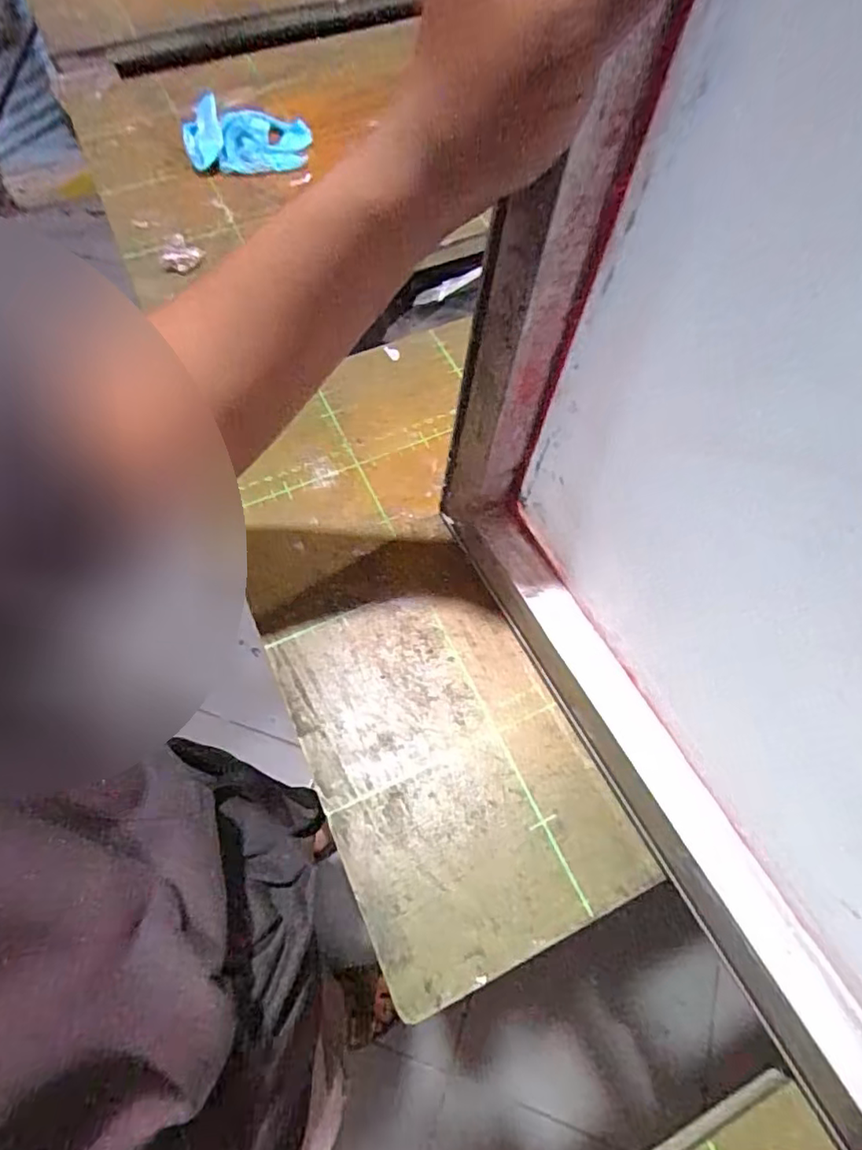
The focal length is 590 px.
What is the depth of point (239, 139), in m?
0.56
